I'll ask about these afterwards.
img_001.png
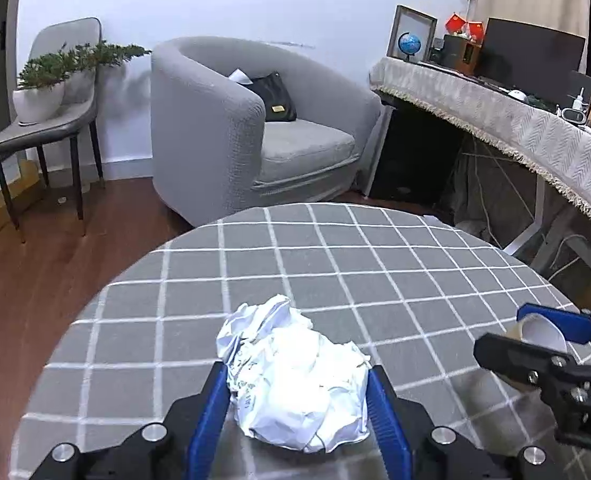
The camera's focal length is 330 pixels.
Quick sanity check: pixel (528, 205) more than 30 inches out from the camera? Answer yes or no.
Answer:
Yes
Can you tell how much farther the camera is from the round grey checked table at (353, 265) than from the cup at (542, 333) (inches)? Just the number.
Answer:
3.8
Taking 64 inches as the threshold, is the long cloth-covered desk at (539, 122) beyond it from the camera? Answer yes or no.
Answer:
No
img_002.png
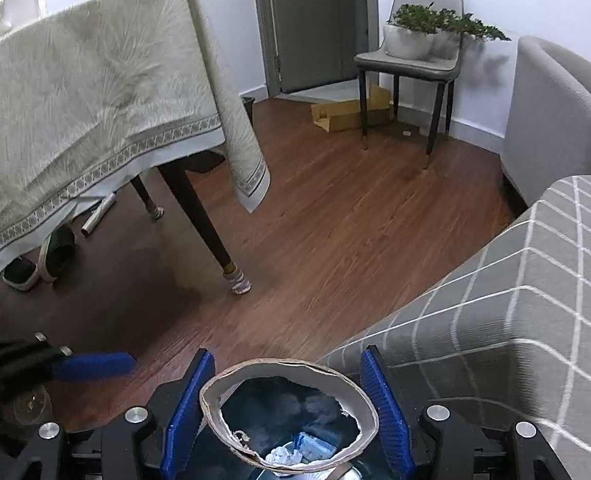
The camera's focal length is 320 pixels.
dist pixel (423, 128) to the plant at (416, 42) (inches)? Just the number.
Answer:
23.0
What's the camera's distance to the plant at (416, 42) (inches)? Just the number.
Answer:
40.6
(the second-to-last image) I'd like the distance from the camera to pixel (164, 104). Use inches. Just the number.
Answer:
33.6
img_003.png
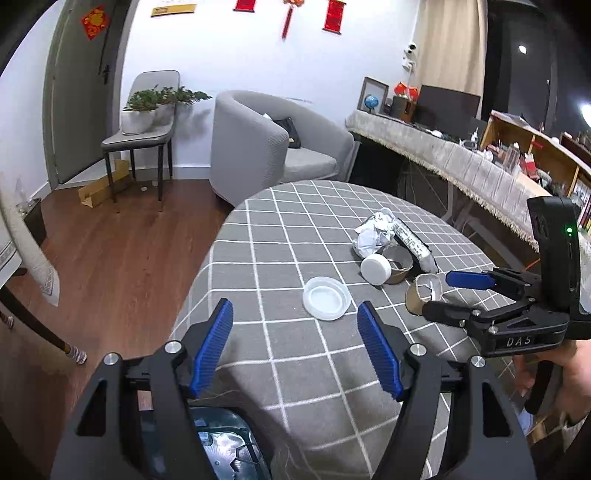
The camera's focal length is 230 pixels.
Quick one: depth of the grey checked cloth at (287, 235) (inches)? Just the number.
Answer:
10.0
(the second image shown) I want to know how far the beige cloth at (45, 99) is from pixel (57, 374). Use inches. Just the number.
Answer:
12.9
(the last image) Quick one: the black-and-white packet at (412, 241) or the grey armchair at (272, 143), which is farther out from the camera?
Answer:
grey armchair
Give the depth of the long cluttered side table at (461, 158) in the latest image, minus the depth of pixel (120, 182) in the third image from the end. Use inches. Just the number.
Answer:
-24.7
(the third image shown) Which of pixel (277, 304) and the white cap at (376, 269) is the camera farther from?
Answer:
white cap at (376, 269)
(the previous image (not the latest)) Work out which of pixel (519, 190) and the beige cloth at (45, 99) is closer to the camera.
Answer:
beige cloth at (45, 99)
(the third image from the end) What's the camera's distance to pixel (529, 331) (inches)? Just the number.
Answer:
5.8
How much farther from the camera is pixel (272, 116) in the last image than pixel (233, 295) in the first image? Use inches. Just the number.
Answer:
42.1
